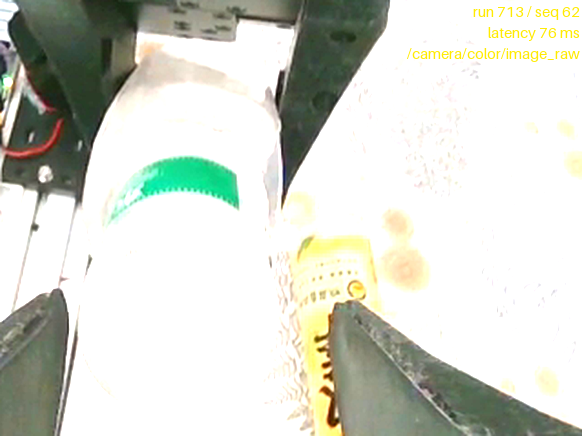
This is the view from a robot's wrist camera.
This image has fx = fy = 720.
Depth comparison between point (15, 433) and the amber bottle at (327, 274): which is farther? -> the amber bottle at (327, 274)
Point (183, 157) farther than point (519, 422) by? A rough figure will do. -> 0.10 m
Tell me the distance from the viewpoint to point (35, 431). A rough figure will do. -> 0.12 m
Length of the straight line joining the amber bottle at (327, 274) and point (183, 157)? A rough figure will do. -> 0.35 m
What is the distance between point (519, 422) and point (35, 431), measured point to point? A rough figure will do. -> 0.08 m
